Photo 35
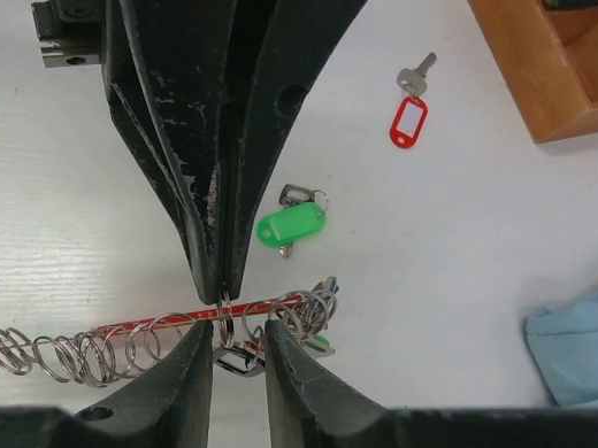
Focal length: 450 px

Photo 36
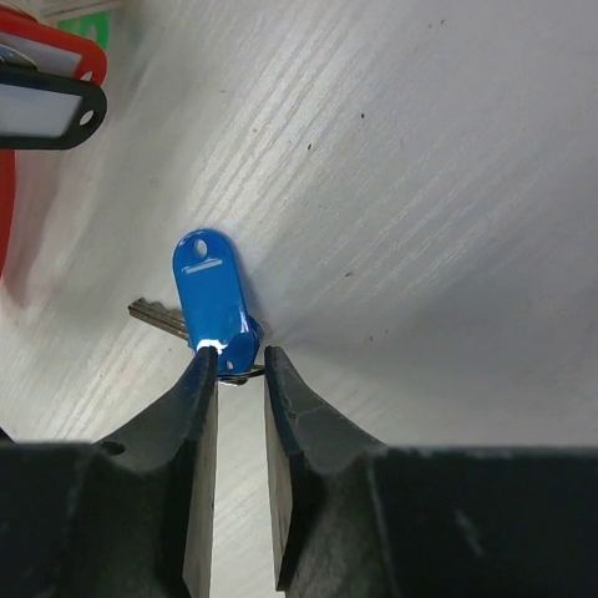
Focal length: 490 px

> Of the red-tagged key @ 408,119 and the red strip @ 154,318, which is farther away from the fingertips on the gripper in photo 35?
red-tagged key
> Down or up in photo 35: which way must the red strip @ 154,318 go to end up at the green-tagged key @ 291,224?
up
